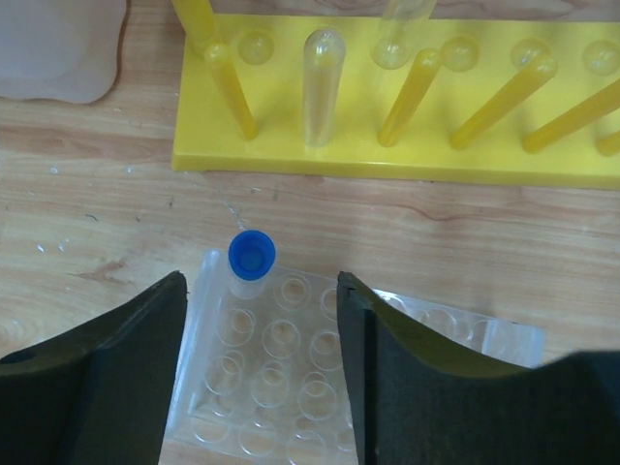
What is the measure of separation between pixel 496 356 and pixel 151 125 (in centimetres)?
19.8

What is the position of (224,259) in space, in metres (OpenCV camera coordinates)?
(-0.041, 0.013, 0.198)

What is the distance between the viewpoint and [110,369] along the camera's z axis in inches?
3.14

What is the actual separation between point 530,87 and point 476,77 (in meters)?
0.068

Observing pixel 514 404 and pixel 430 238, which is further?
pixel 430 238

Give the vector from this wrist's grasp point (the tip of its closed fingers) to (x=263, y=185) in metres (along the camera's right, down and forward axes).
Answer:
(-0.006, -0.042, 0.054)

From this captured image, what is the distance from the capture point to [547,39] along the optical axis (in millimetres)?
198

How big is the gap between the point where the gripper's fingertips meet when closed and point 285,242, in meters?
0.053

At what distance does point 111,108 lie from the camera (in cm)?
20.7

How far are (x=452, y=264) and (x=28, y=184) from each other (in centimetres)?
21.4

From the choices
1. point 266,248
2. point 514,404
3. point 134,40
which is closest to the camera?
point 514,404

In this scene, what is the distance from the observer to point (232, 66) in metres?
0.134

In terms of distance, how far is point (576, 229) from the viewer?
0.202 metres

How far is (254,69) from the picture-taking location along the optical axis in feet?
0.640

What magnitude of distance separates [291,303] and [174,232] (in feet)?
0.217

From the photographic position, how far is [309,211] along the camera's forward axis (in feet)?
0.660

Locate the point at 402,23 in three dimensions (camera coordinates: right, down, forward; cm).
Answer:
(4.2, -9.6, 19.4)

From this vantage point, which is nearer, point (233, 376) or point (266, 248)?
point (266, 248)

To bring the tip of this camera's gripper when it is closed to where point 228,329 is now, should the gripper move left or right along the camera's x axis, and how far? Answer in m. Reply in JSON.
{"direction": "left", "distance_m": 0.021}

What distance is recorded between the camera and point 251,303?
0.195m

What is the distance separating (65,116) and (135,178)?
0.052 meters

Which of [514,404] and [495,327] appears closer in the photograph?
[514,404]

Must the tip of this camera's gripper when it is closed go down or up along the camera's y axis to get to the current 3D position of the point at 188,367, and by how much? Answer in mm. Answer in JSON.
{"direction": "down", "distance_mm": 45}

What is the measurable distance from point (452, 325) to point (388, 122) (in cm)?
9.6

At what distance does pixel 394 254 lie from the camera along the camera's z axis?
7.84 inches

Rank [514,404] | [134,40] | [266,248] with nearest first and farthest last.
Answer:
[514,404] < [266,248] < [134,40]

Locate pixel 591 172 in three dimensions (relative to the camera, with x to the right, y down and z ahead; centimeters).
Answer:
(12.3, -2.6, 19.1)
